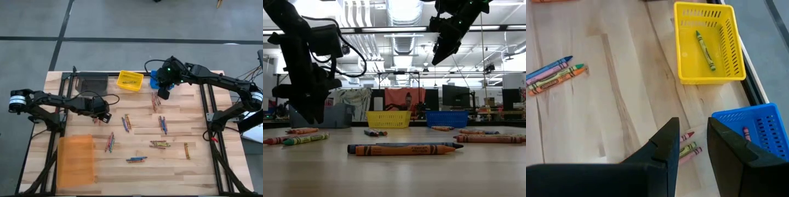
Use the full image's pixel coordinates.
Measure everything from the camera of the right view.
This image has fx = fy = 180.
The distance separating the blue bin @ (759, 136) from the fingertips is 0.254 meters.
